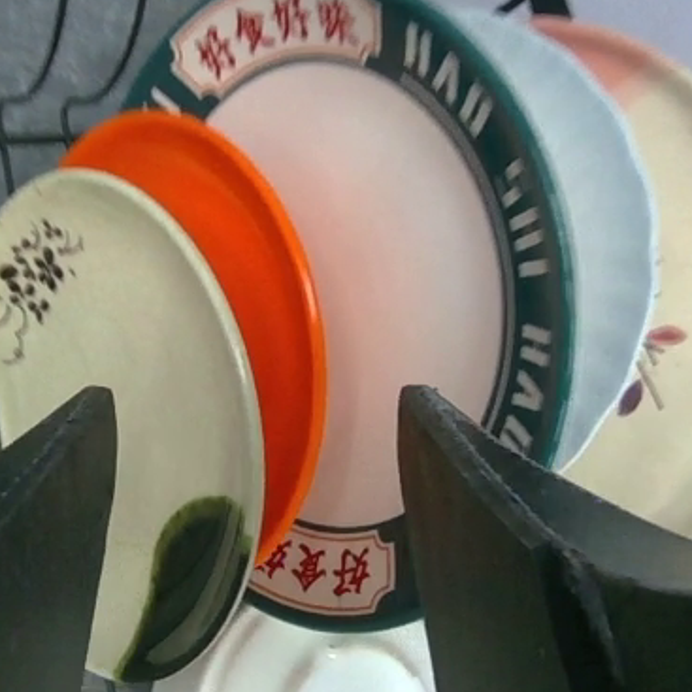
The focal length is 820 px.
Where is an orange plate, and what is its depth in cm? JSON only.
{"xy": [155, 148], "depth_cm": 24.8}
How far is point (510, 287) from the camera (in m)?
0.204
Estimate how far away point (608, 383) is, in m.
0.235
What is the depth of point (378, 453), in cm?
24.5
